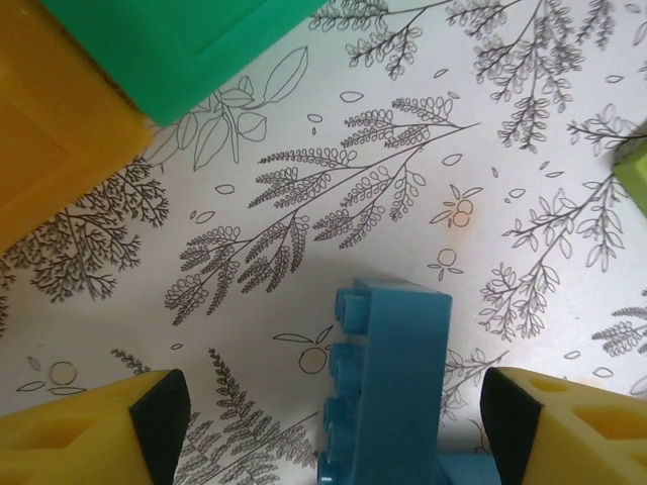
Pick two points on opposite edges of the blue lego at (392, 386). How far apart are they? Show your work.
Physical span ≈ 2.5 cm
Opposite edges: (334, 380), (440, 391)
Span in pixels = sqrt((440 - 334)^2 + (391 - 380)^2) = 107 px
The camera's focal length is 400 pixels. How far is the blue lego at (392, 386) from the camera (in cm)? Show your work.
Distance from the camera = focal length * physical span / span in pixels = 400 * 2.5 / 107 = 9.3 cm
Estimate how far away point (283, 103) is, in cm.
11.9
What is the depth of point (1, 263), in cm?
11.3
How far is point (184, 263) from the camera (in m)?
0.117
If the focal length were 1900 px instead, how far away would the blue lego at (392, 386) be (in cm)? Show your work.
Distance from the camera = focal length * physical span / span in pixels = 1900 * 2.5 / 107 = 44.4 cm
